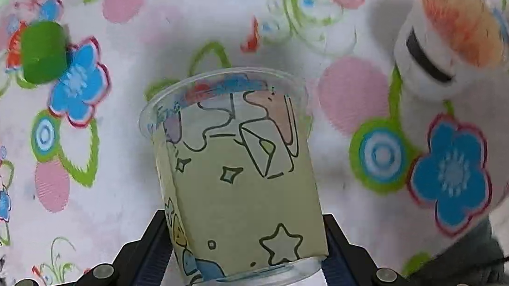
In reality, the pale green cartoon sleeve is 5 centimetres wide.
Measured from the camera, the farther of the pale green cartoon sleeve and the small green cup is the small green cup.
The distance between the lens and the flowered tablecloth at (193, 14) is 23 centimetres.
